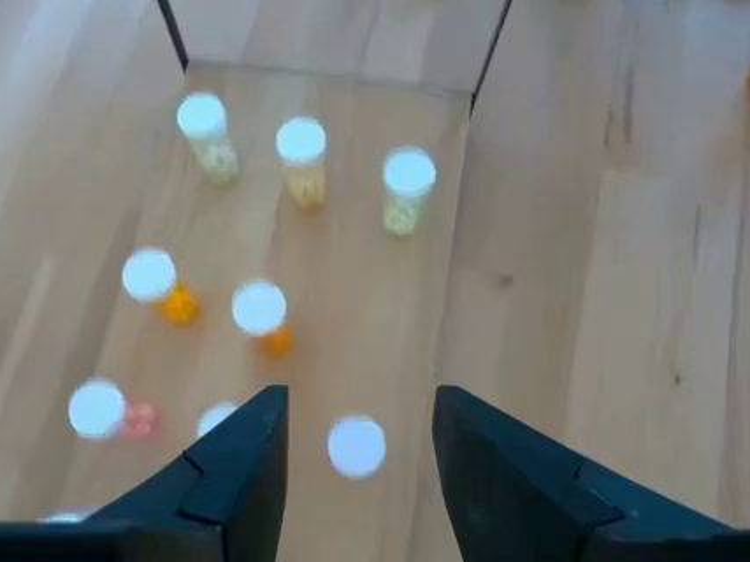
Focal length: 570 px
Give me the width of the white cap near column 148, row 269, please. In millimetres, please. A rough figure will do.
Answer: Looks like 29 mm.
